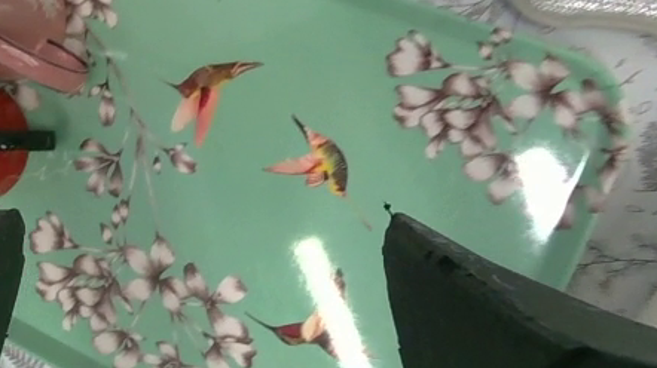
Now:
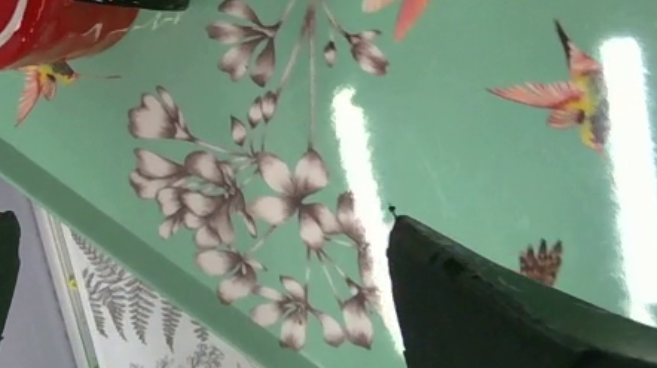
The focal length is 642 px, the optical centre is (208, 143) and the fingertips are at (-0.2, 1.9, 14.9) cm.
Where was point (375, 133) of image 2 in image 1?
[199, 215]
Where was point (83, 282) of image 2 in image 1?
out of view
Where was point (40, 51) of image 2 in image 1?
out of view
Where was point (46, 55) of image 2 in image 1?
out of view
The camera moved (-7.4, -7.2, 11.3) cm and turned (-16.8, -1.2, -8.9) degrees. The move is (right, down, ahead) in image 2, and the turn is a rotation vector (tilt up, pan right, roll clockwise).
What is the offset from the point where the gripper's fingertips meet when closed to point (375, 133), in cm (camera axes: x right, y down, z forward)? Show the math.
Same point in image 1: (199, 215)
Lens distortion: small
Without the rotation = (199, 215) rotated by (16.8, 1.2, 8.9) degrees = (216, 25)
Parallax in x = 216 − 375 = -159 px
Pixels from centre = 216 − 208 = 8 px
Depth = (focal length × move right − pixels from centre × move ahead) / parallax = (642 × (-7.4) − 8 × 11.3) / (-159) = (-4750.8 − 90.4) / (-159) = -4841.2 / (-159) = 30.4 cm
Right of the camera = (x − centre x) × depth / focal length = (375 − 208) × 30.4 / 642 = 7.9 cm
Down from the camera = (y − centre y) × depth / focal length = (133 − 143) × 30.4 / 642 = -0.5 cm
From the fingertips = (right, down, depth) − fingertips = (7.9, -0.5, 30.4) − (-0.2, 1.9, 14.9) = (8.1, -2.4, 15.5) cm
Between the fingers? no
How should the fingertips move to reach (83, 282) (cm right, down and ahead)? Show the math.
Same point in image 1: out of view, so can't triangulate
Depth ≈ 38.8 cm
Right of the camera = (x − centre x) × depth / focal length = (83 − 208) × 38.8 / 642 = -7.6 cm
Down from the camera = (y − centre y) × depth / focal length = (282 − 143) × 38.8 / 642 = 8.4 cm
From the fingertips = (right, down, depth) − fingertips = (-7.6, 8.4, 38.8) − (-0.2, 1.9, 14.9) = (-7.4, 6.5, 23.9) cm
Between the fingers? no
